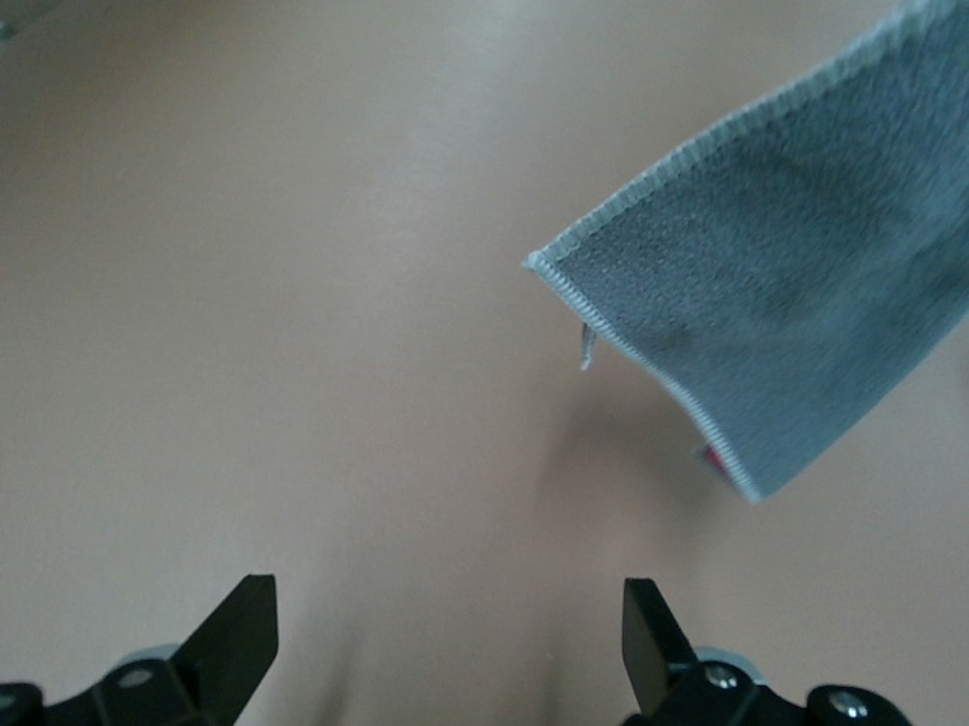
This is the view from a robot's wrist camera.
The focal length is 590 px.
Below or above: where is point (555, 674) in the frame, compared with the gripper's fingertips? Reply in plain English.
In the frame, point (555, 674) is below the gripper's fingertips.

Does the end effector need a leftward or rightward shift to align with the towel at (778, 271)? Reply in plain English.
For alignment with the towel, the direction of travel is right.

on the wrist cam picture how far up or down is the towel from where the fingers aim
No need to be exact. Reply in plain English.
Relative to where the jaws point in the wrist view, the towel is 4 inches up.

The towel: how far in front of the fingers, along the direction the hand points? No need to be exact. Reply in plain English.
The along-axis distance from the fingertips to the towel works out to 2 inches.

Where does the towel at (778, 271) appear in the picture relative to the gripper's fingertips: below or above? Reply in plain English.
The towel at (778, 271) appears above the gripper's fingertips in the picture.

